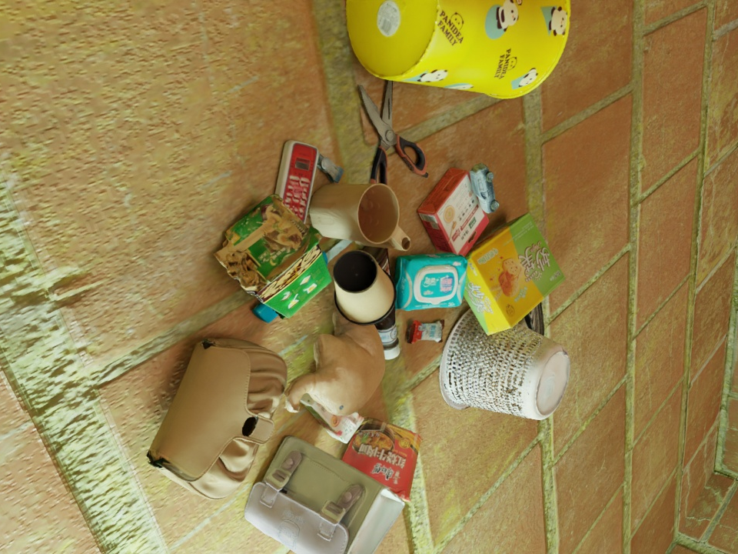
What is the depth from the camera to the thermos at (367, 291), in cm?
99.8
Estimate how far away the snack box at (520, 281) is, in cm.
135.9
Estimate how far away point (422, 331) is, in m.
1.275
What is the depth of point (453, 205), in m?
1.235
